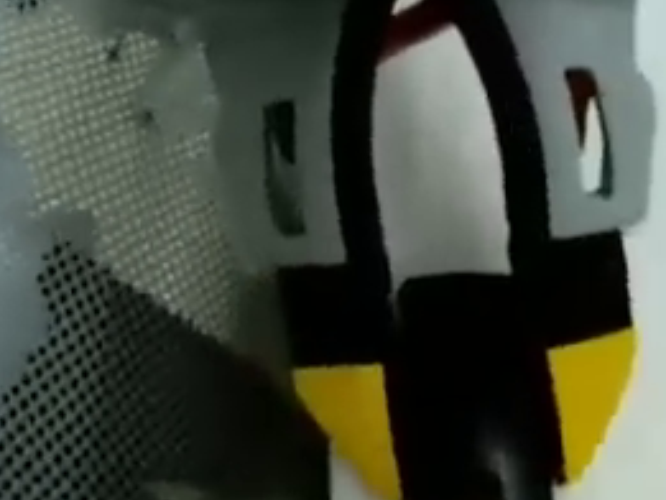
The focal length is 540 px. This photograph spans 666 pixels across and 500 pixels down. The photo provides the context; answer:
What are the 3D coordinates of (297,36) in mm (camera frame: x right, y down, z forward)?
(-8, -39, 96)

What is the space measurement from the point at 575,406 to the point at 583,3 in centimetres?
8.4

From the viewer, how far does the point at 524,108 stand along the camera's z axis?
94 mm

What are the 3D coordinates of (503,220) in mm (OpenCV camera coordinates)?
(56, -10, 170)

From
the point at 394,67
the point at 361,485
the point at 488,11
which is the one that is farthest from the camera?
the point at 394,67

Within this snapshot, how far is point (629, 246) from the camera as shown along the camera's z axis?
0.510 ft

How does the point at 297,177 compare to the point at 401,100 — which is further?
the point at 401,100

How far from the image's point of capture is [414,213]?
7.08 inches

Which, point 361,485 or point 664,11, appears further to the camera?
point 664,11

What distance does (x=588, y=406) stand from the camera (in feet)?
0.341

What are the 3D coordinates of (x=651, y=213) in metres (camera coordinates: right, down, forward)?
(0.106, -0.013, 0.158)

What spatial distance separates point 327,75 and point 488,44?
3.2cm

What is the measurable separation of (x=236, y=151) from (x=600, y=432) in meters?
0.100

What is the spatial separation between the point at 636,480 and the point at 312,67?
0.135 metres

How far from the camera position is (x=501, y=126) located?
0.103 m

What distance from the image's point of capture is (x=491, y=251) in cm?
16.7

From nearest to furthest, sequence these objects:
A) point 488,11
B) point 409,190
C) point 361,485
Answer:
point 488,11, point 361,485, point 409,190

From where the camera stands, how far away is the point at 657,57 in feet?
0.618

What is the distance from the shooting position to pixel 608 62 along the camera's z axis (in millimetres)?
87

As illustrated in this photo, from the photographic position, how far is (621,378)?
10.1 centimetres

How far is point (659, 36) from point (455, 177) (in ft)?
0.398

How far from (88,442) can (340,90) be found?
0.126 meters
